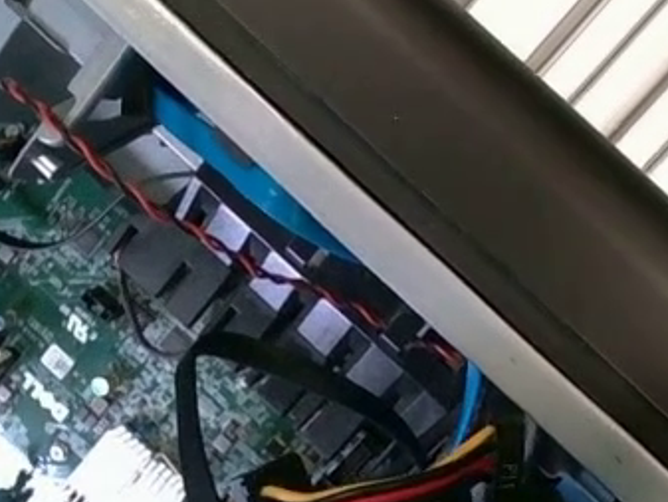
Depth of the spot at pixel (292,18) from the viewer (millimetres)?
Close to 154mm.
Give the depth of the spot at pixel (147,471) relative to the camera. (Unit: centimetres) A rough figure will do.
The camera is 35cm from the spot at pixel (147,471).
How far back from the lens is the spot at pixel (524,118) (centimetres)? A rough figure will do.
Around 15cm.
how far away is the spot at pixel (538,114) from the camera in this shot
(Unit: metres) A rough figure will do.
The depth is 0.15m.
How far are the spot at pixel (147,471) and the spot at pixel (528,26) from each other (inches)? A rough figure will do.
They're about 10in apart.
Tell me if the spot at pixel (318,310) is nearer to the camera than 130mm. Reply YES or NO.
NO.
